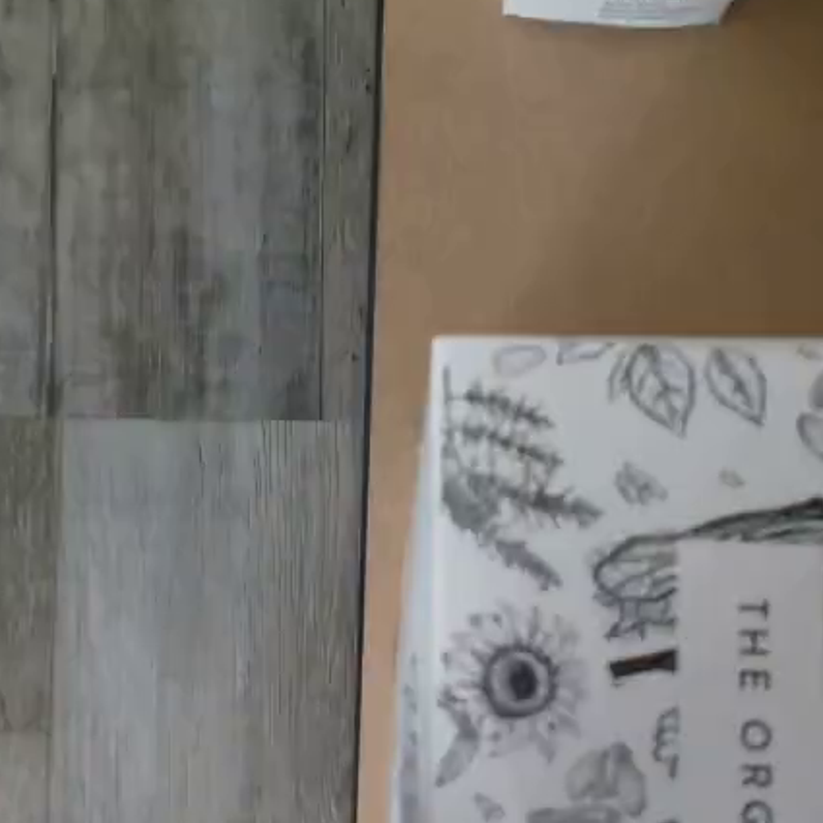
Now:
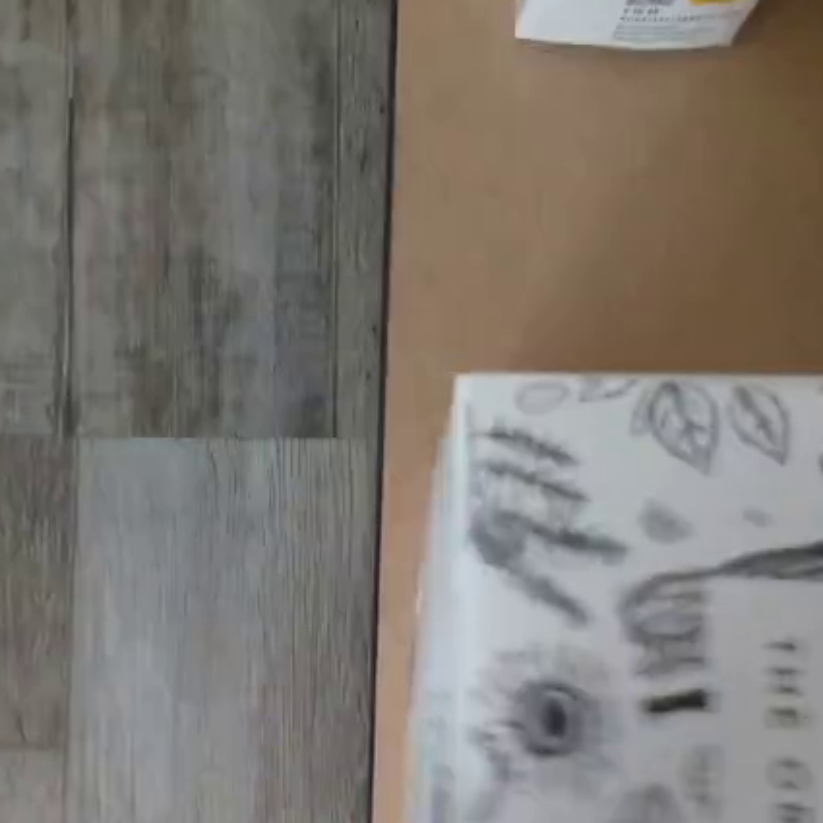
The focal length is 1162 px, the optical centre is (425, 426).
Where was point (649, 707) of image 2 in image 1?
[617, 669]
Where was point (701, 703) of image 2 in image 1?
[670, 666]
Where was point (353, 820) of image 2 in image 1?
[338, 799]
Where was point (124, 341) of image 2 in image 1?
[108, 322]
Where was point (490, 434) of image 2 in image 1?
[466, 398]
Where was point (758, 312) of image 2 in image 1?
[743, 292]
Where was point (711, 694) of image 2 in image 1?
[679, 656]
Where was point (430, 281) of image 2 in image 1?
[415, 260]
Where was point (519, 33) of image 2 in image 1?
[507, 9]
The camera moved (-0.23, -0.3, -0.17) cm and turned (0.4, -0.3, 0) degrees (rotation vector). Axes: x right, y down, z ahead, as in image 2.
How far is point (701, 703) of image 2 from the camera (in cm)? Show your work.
In image 1: (670, 666)
Lens distortion: small
Corrected for the turn = (670, 666) rotated by (-0.4, 0.3, 0) degrees = (677, 675)
Shift in y = 675 - 703 = -28 px
Pixels from centre = 675 - 426 = 249 px
Depth = (focal length * move down - pixels from centre * move ahead) / shift = (1162 * (-0.3) - 249 * (-0.17)) / (-28) = (-348.6 - (-42.33)) / (-28) = -306.27 / (-28) = 10.9 cm
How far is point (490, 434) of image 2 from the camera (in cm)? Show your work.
In image 1: (466, 398)
Lens distortion: small
Corrected for the turn = (466, 398) rotated by (-0.4, 0.3, 0) degrees = (472, 406)
Shift in y = 406 - 434 = -28 px
Pixels from centre = 406 - 426 = -20 px
Depth = (focal length * move down - pixels from centre * move ahead) / shift = (1162 * (-0.3) - (-20) * (-0.17)) / (-28) = (-348.6 - 3.4) / (-28) = -352 / (-28) = 12.6 cm
